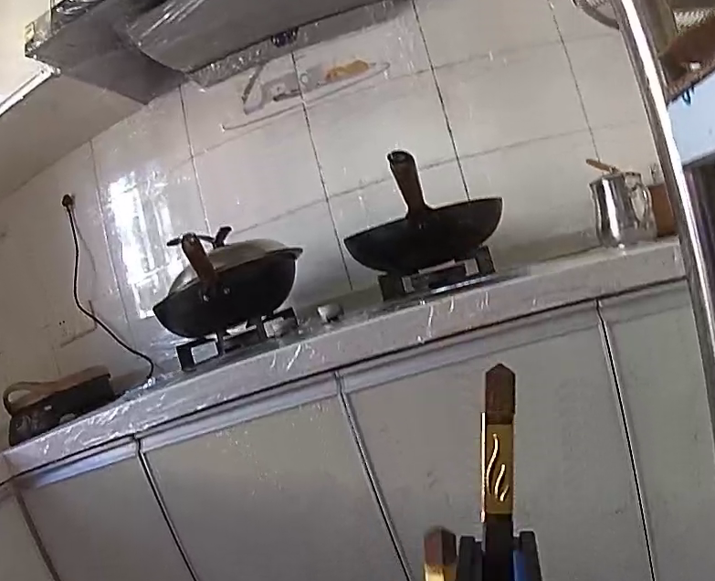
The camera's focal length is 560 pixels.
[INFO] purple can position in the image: no purple can visible
